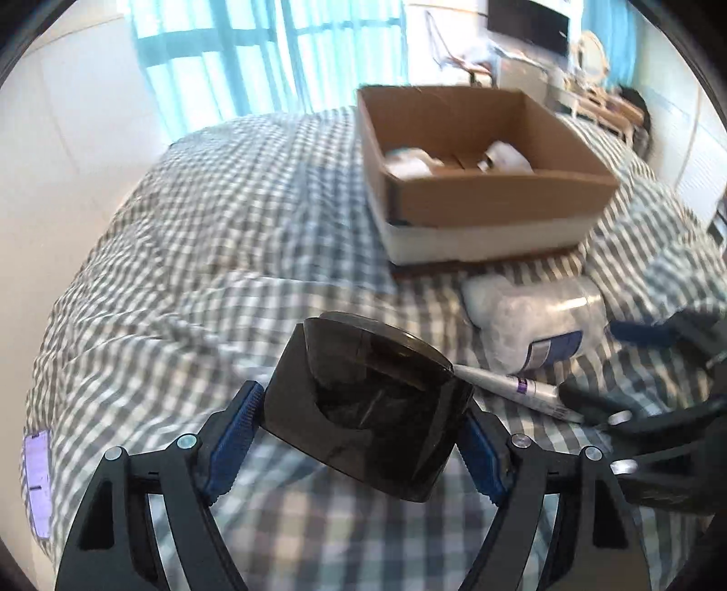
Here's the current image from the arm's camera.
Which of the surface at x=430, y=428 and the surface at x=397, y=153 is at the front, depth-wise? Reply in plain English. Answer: Comparing how far the surface at x=430, y=428 and the surface at x=397, y=153 are from the camera, the nearer is the surface at x=430, y=428.
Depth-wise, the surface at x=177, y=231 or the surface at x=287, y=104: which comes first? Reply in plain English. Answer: The surface at x=177, y=231 and the surface at x=287, y=104 differ in depth, and the closer of them is the surface at x=177, y=231.
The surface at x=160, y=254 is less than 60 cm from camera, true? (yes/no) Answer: Yes.
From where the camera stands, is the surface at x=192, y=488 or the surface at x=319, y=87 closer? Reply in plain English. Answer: Comparing the surface at x=192, y=488 with the surface at x=319, y=87, the nearer to the camera is the surface at x=192, y=488.
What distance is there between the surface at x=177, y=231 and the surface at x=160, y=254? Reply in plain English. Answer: Straight-line distance, the surface at x=177, y=231 to the surface at x=160, y=254: 3.5 cm.
